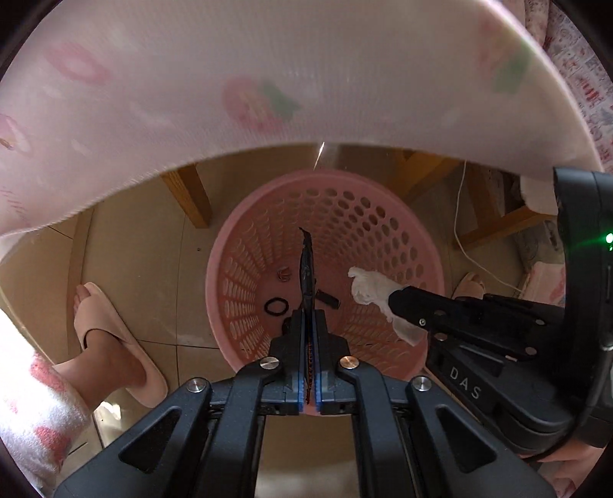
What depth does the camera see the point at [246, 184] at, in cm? 45.3
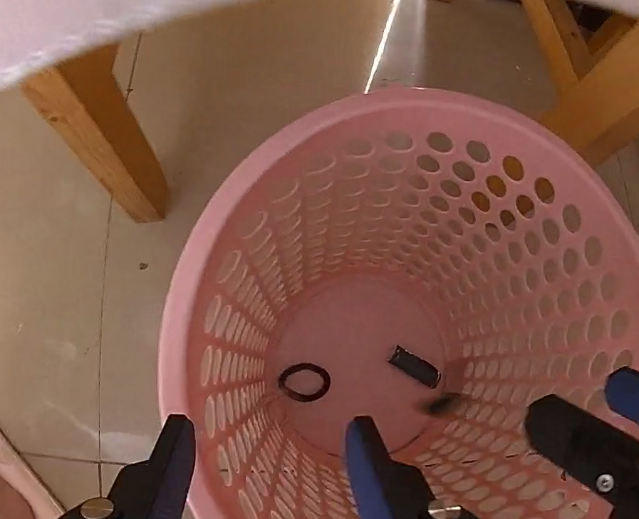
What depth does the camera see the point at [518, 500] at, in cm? 21.3
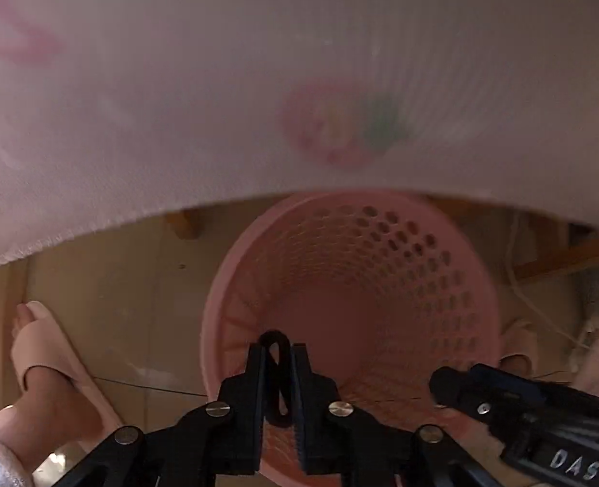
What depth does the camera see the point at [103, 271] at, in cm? 36.6
